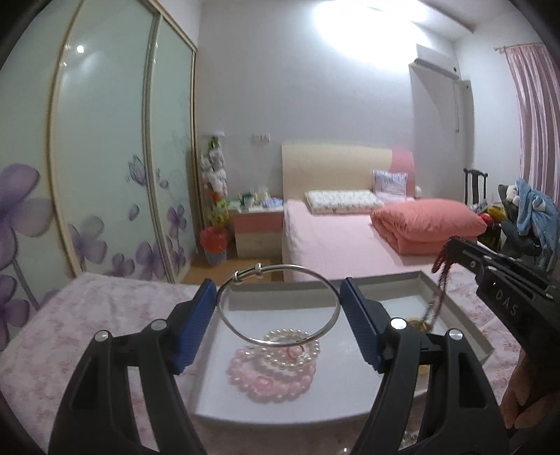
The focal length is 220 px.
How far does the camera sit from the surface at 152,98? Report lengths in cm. About 111.1 cm.
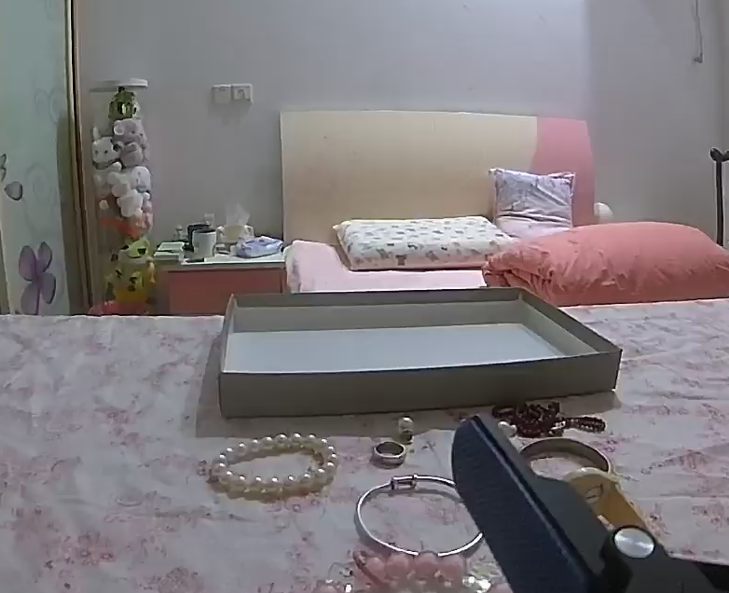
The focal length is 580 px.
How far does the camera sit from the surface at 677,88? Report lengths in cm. About 268.6 cm.
